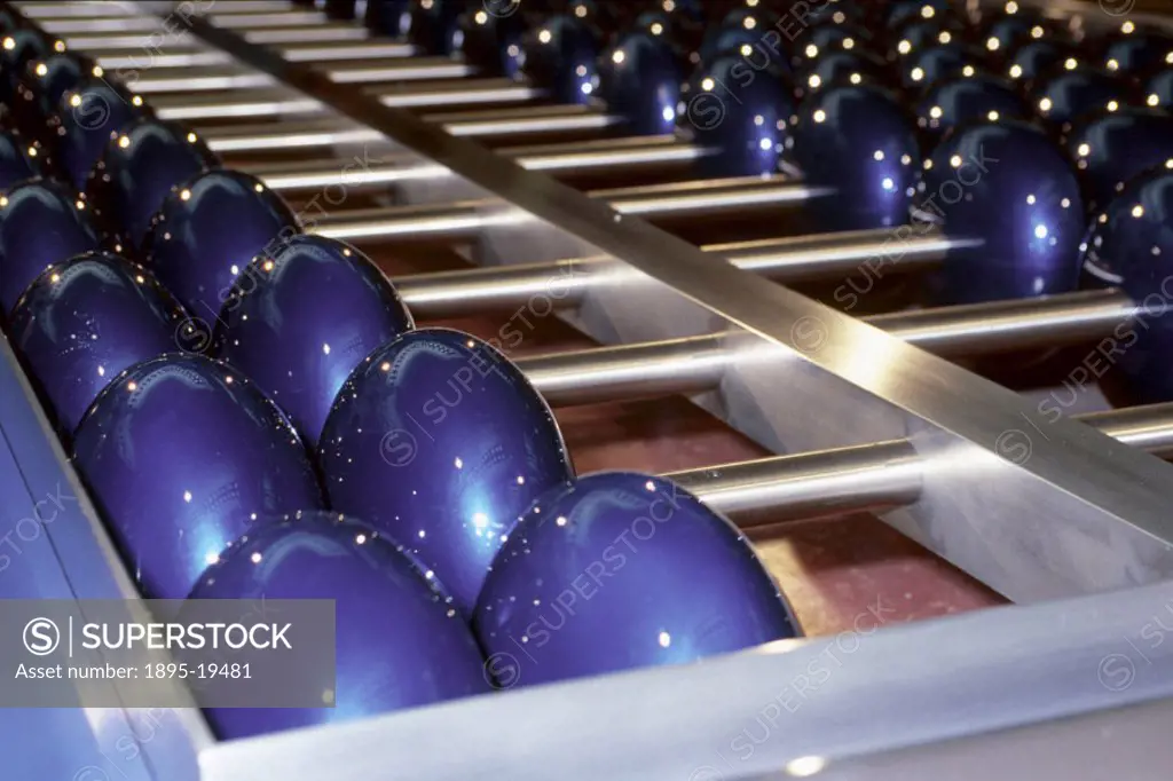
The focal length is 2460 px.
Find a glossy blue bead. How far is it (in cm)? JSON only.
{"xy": [623, 583], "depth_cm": 16.7}
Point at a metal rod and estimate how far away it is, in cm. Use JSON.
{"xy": [907, 326], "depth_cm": 24.6}
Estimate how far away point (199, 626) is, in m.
0.163
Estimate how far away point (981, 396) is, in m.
0.206
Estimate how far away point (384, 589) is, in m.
0.166
